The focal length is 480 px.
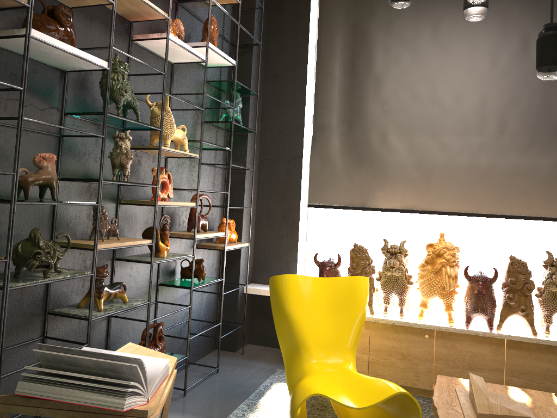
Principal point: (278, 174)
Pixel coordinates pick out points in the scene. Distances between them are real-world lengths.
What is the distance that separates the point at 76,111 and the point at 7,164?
510 millimetres

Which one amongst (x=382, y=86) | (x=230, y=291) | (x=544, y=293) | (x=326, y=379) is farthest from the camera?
(x=382, y=86)

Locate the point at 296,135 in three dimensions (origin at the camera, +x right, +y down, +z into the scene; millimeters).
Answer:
(170, -357, 4491)

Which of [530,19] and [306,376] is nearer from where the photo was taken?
[306,376]

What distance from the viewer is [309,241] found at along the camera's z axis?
15.3 feet

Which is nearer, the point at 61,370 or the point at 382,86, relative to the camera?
the point at 61,370

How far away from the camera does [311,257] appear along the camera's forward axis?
183 inches

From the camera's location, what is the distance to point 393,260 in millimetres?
3469

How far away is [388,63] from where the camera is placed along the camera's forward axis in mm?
4251

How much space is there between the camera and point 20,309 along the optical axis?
226 cm

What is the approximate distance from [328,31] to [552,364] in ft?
10.4

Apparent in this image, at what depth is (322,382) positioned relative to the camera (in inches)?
101

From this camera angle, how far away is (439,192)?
405 centimetres

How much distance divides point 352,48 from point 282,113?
0.87m

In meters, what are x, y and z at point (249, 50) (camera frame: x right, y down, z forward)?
(-0.27, -1.12, 4.39)

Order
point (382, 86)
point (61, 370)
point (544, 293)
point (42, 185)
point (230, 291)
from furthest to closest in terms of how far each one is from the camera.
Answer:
point (382, 86)
point (230, 291)
point (544, 293)
point (42, 185)
point (61, 370)

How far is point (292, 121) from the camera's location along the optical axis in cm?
451

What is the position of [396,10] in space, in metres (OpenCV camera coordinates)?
(1.04, -1.45, 4.27)

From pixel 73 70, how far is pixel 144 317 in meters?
1.67

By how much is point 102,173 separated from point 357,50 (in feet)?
9.09

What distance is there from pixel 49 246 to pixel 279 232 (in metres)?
2.60

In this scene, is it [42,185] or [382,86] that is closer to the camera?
[42,185]

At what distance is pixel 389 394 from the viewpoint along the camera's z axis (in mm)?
2370
